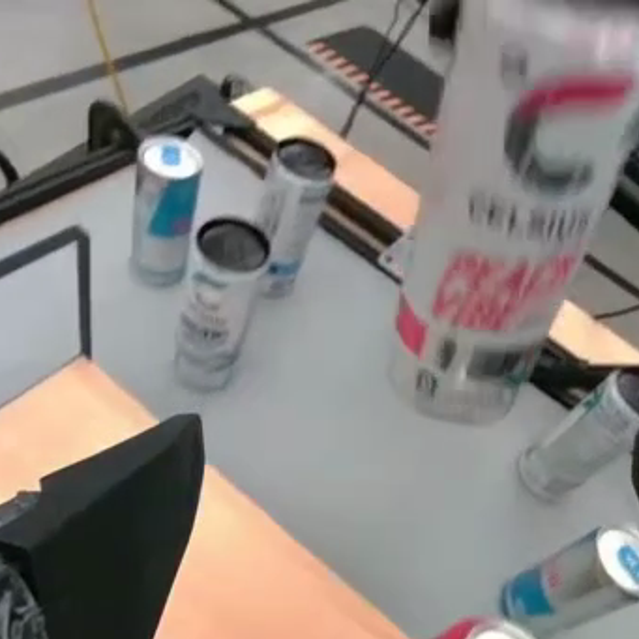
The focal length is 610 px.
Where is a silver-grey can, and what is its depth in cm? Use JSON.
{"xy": [298, 184], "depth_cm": 51.5}
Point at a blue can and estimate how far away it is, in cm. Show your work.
Position in the image: (602, 574)
Opposite edges: (563, 550), (596, 617)
Span in the image = √((596 - 563)² + (617 - 550)²) = 75 px
Physical span ≈ 5.0 cm
Distance from the camera = focal length · physical span / span in the image = 610 · 5.0 / 75 = 40.7 cm
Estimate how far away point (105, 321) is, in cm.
53.7
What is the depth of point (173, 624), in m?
0.37
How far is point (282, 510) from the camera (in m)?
0.48
